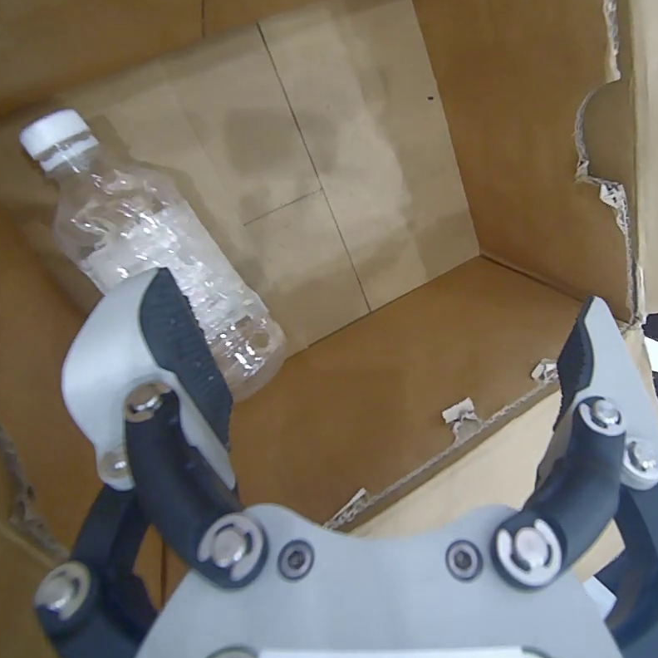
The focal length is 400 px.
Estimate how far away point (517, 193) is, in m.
0.28
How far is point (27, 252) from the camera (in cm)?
20.0
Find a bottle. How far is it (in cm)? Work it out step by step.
Position in the image: (124, 220)
Edges: (30, 125), (270, 377)
Span in the image = sqrt((270 - 30)^2 + (377 - 125)^2) = 348 px
Physical span ≈ 19.5 cm
Distance = focal length * physical span / span in the image = 400 * 19.5 / 348 = 22.4 cm
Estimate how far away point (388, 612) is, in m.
0.05
